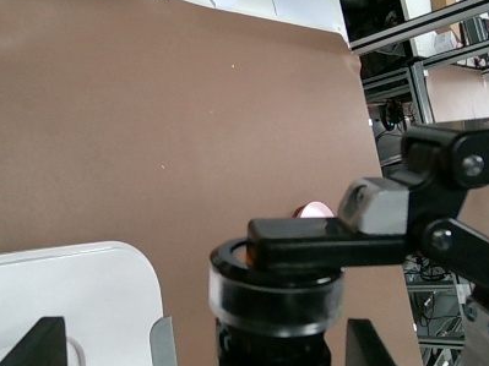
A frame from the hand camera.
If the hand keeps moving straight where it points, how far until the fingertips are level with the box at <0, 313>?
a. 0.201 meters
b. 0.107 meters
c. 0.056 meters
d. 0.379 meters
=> a
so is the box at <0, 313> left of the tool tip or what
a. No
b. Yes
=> b
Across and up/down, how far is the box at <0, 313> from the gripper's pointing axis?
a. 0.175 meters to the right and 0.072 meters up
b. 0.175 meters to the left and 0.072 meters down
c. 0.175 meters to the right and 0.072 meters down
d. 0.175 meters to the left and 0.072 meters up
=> b
